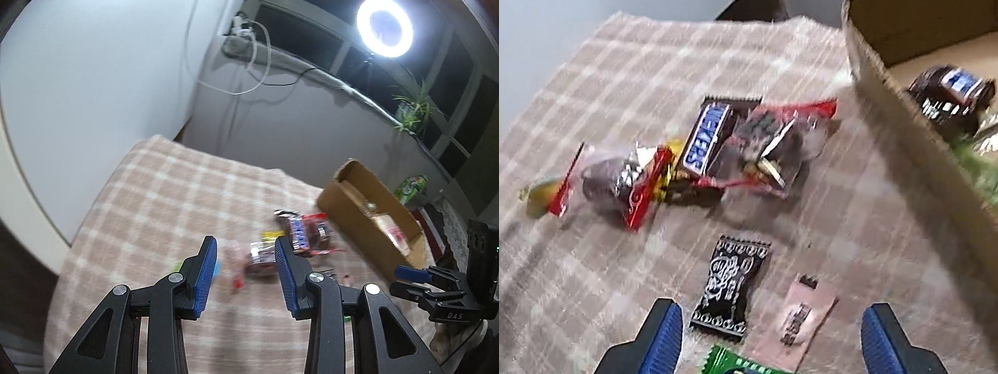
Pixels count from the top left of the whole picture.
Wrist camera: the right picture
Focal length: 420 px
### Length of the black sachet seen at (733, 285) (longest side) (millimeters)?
I make the black sachet seen at (733, 285) about 49 millimetres.

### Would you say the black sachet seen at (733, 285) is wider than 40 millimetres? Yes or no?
no

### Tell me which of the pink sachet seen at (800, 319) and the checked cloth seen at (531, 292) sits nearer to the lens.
The nearer one is the pink sachet.

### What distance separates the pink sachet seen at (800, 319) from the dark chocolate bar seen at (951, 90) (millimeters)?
They're about 125 millimetres apart.

